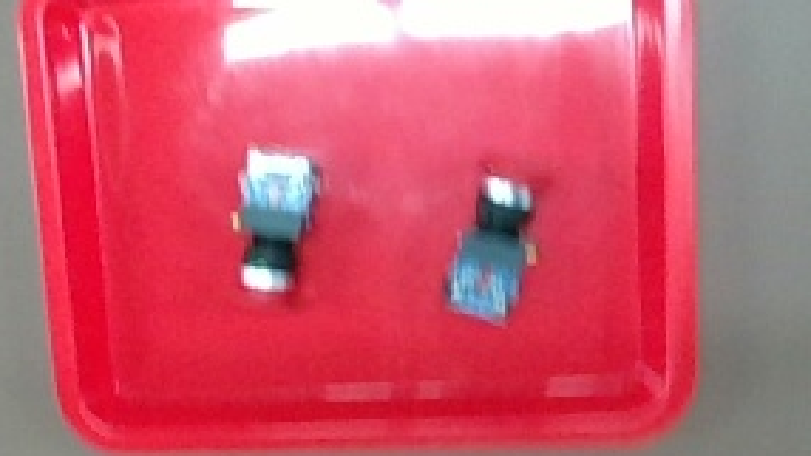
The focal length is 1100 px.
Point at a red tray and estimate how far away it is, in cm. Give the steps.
Pixel: (429, 52)
Endpoints: (42, 217), (692, 162)
Size in pixels = sqrt((692 - 42)^2 + (217 - 162)^2) = 652 px
Actual size: about 32.8 cm
Distance = focal length * actual size / size in pixels = 1100 * 32.8 / 652 = 55.3 cm
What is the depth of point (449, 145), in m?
0.565
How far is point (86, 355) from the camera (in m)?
0.593
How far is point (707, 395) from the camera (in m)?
0.568
